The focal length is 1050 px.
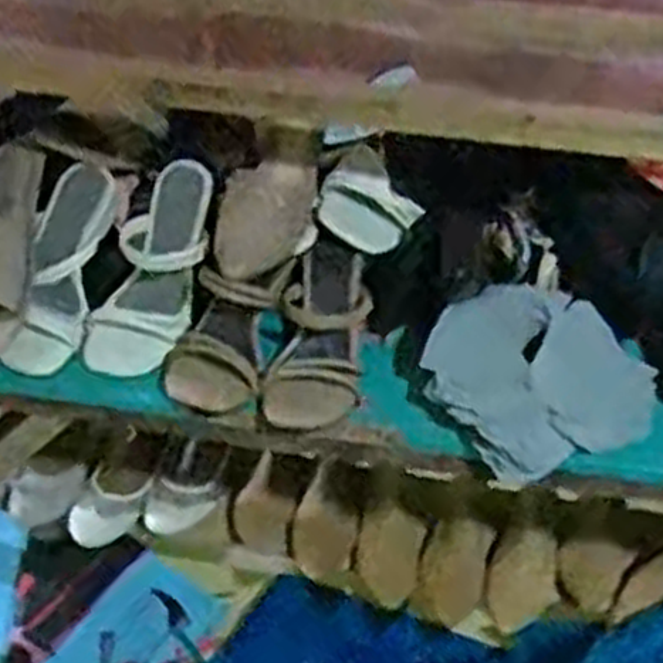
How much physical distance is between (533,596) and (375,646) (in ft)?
0.733

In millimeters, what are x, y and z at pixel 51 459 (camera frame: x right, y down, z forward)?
(-344, 157, 1259)

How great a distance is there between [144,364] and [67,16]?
1.281ft

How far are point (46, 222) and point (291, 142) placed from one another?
250 mm

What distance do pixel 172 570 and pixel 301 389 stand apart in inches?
23.28

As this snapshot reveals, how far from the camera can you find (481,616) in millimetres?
1337

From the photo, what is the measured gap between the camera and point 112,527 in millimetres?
1248

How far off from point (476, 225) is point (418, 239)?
2.14 inches

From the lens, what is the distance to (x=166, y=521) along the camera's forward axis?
1278 millimetres

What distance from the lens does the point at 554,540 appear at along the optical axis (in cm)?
128.5

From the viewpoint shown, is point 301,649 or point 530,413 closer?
point 530,413

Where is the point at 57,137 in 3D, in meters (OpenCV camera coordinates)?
(-0.273, -0.192, 1.053)

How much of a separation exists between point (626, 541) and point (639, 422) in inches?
14.07

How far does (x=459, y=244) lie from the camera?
1.020 metres

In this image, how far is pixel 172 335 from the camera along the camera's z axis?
99.7cm

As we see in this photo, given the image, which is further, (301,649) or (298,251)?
(301,649)

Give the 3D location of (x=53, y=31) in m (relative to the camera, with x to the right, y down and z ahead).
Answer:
(-0.288, -0.306, 1.105)

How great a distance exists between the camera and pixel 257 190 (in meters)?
0.999

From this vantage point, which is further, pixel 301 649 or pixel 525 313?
pixel 301 649

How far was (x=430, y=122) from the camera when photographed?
1059mm

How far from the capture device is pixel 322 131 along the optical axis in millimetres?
1023
